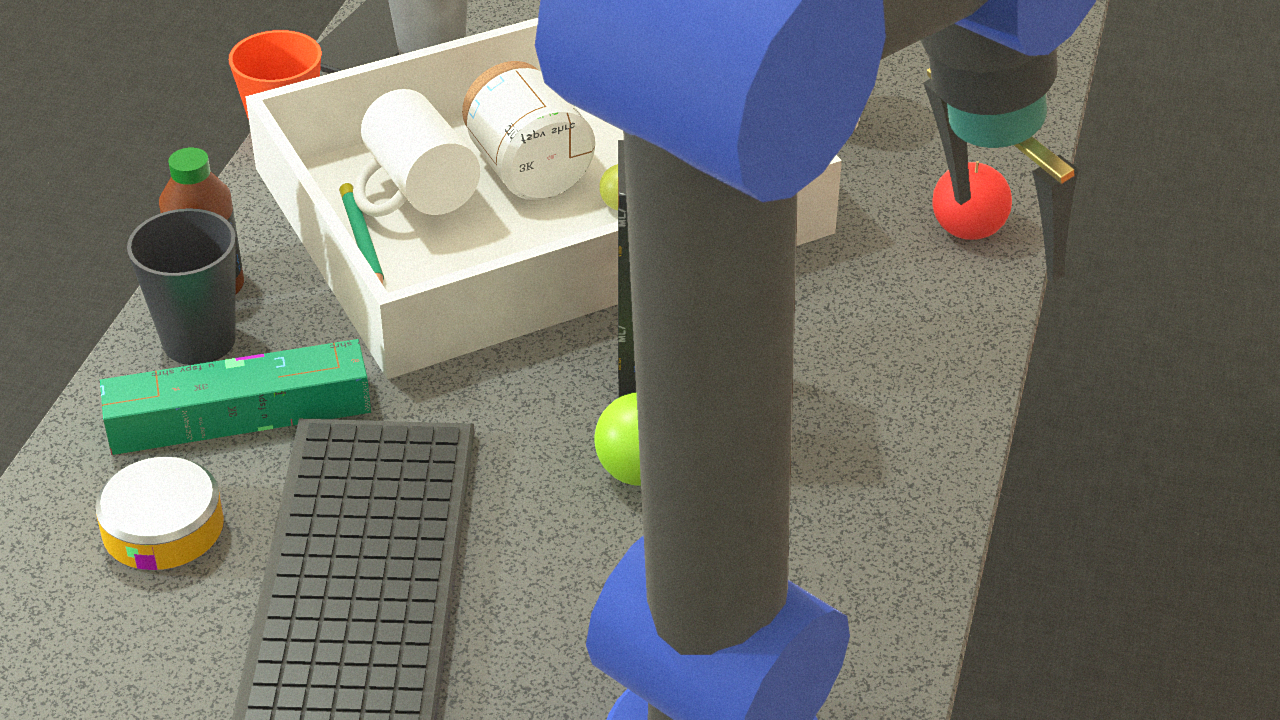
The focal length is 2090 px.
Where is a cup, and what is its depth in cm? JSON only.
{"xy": [190, 297], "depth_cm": 155.9}
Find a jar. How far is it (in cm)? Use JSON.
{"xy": [527, 131], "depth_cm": 170.8}
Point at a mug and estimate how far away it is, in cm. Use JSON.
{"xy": [415, 156], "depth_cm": 167.5}
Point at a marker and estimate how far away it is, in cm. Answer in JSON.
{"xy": [360, 229], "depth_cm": 171.6}
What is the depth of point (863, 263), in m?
1.71
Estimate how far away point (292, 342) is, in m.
1.64
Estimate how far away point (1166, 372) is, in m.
2.56
